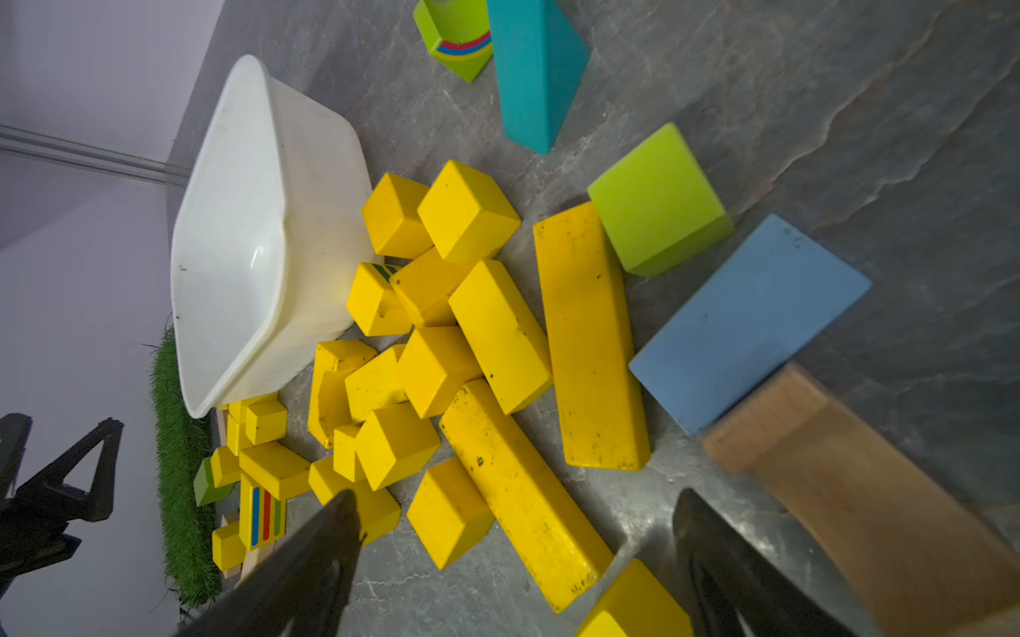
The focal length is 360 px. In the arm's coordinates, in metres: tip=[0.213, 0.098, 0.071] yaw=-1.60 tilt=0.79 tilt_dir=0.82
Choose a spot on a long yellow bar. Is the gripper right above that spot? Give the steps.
Long yellow bar: at (524, 497)
Going straight down, the gripper lands at: (590, 460)
Gap right in the image ≈ -0.029 m
Gap up in the image ≈ -0.021 m
Image right, in the arm's axes = (cos(yaw), sin(yaw)) = (cos(-1.60), sin(-1.60)) = (-0.029, -1.000)
Image up, in the arm's axes = (-sin(yaw), cos(yaw)) = (1.000, -0.029)
Move = gap right × image right + gap up × image up = -0.029 × (-0.029, -1.000) + (-0.021) × (1.000, -0.029) = (-0.020, 0.030) m
New position = tip + move = (0.213, 0.098) + (-0.020, 0.030) = (0.193, 0.128) m
Distance to move = √((-0.020)² + 0.030²) = 0.036 m
Lined up (within 0.02 m)? 0.036 ≥ 0.02, so no
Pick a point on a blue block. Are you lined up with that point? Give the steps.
Blue block: at (745, 326)
Going straight down, the gripper lands at: (590, 460)
Gap right in the image ≈ 0.049 m
Gap up in the image ≈ 0.047 m
Image right, in the arm's axes = (cos(yaw), sin(yaw)) = (cos(-1.60), sin(-1.60)) = (-0.029, -1.000)
Image up, in the arm's axes = (-sin(yaw), cos(yaw)) = (1.000, -0.029)
Move = gap right × image right + gap up × image up = 0.049 × (-0.029, -1.000) + 0.047 × (1.000, -0.029) = (0.046, -0.050) m
New position = tip + move = (0.213, 0.098) + (0.046, -0.050) = (0.259, 0.048) m
Distance to move = √(0.046² + (-0.050)²) = 0.068 m
Lined up (within 0.02 m)? 0.068 ≥ 0.02, so no
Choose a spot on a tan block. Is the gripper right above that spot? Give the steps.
Tan block: at (861, 497)
Going straight down, the gripper lands at: (590, 460)
Gap right in the image ≈ 0.073 m
Gap up in the image ≈ 0.007 m (as if seen from straight overhead; perspective puts the point's pixel below the landing spot)
Image right, in the arm's axes = (cos(yaw), sin(yaw)) = (cos(-1.60), sin(-1.60)) = (-0.029, -1.000)
Image up, in the arm's axes = (-sin(yaw), cos(yaw)) = (1.000, -0.029)
Move = gap right × image right + gap up × image up = 0.073 × (-0.029, -1.000) + 0.007 × (1.000, -0.029) = (0.005, -0.073) m
New position = tip + move = (0.213, 0.098) + (0.005, -0.073) = (0.218, 0.025) m
Distance to move = √(0.005² + (-0.073)²) = 0.073 m
Lined up (within 0.02 m)? 0.073 ≥ 0.02, so no
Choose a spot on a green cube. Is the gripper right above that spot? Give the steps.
Green cube: at (659, 199)
Going straight down, the gripper lands at: (590, 460)
Gap right in the image ≈ 0.029 m
Gap up in the image ≈ 0.081 m
Image right, in the arm's axes = (cos(yaw), sin(yaw)) = (cos(-1.60), sin(-1.60)) = (-0.029, -1.000)
Image up, in the arm's axes = (-sin(yaw), cos(yaw)) = (1.000, -0.029)
Move = gap right × image right + gap up × image up = 0.029 × (-0.029, -1.000) + 0.081 × (1.000, -0.029) = (0.080, -0.031) m
New position = tip + move = (0.213, 0.098) + (0.080, -0.031) = (0.293, 0.067) m
Distance to move = √(0.080² + (-0.031)²) = 0.086 m
Lined up (within 0.02 m)? 0.086 ≥ 0.02, so no
